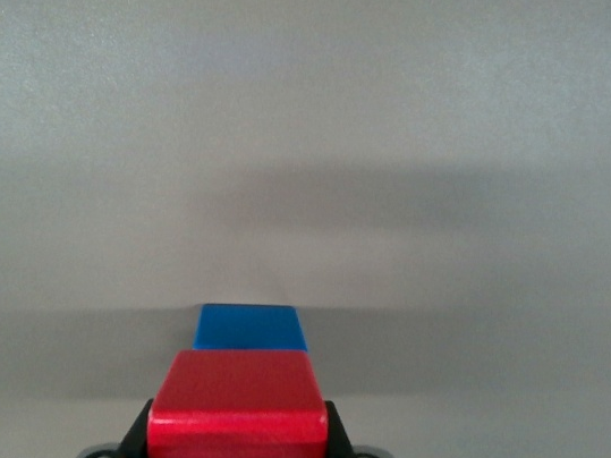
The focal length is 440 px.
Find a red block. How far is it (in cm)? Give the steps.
Location: (237, 424)
Endpoints: (149, 442), (325, 442)
Size in the image = 325 − 149 = 176 px
Real size ≈ 4.9 cm
Depth = focal length × real size / size in the image = 440 × 4.9 / 176 = 12.2 cm
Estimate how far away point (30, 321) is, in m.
0.230
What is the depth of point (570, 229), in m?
0.235
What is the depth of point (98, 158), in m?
0.208
